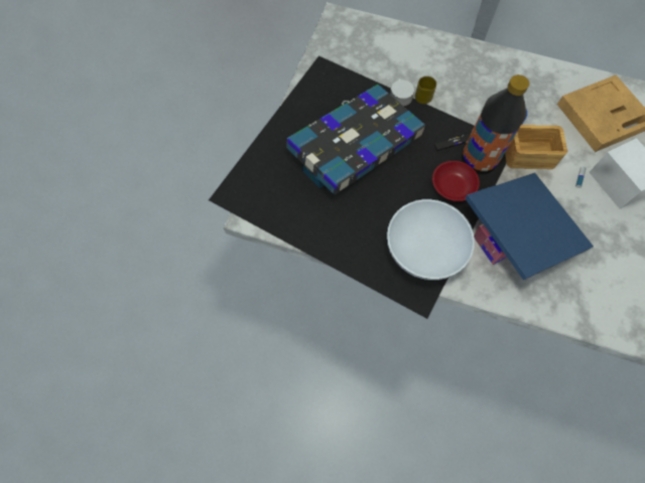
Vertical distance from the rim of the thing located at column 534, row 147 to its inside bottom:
4.4 cm
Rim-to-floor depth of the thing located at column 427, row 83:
3.5 cm
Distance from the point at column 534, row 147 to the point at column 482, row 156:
14.4 cm
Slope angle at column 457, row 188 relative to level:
0°
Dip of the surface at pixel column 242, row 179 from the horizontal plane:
0°
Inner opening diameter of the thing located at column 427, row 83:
3.5 cm
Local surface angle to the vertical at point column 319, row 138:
82°
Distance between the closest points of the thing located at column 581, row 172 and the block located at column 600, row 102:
5.0 cm
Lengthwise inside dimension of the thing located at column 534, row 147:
8.0 cm
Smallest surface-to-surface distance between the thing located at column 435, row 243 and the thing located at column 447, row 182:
3.1 cm
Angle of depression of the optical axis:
66°
